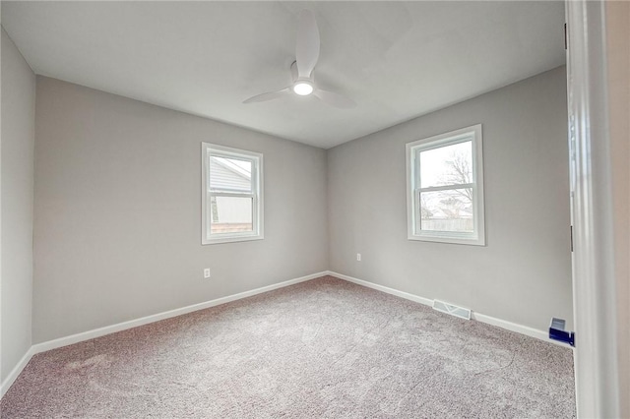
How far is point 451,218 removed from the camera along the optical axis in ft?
9.68

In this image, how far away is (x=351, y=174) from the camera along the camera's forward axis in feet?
13.4

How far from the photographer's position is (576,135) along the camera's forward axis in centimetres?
57

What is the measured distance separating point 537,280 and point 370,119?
8.14 feet

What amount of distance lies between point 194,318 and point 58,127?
7.44 feet

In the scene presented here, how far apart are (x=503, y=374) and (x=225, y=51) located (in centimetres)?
319

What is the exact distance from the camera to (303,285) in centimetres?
392

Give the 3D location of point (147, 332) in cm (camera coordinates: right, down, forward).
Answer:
(-167, 123, 244)

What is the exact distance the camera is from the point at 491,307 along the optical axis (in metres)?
2.55

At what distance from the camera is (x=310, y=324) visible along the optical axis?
2617 mm

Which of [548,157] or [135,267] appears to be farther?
[135,267]

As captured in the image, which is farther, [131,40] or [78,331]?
[78,331]

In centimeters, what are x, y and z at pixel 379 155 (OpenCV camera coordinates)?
(96, -80, 366)

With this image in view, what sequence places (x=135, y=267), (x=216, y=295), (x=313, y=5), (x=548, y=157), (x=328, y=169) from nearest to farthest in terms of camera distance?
(x=313, y=5), (x=548, y=157), (x=135, y=267), (x=216, y=295), (x=328, y=169)

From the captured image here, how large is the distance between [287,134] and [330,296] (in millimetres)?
2473

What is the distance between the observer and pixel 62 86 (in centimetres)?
226

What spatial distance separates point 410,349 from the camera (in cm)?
212

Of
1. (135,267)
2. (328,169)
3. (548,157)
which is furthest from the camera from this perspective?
(328,169)

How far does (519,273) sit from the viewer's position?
94.3 inches

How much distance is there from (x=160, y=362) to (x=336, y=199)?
324 centimetres

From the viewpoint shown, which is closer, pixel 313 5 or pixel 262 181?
pixel 313 5

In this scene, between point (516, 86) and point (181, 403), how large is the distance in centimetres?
379

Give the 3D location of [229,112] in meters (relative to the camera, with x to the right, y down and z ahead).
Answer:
(-1.03, -1.17, 2.97)
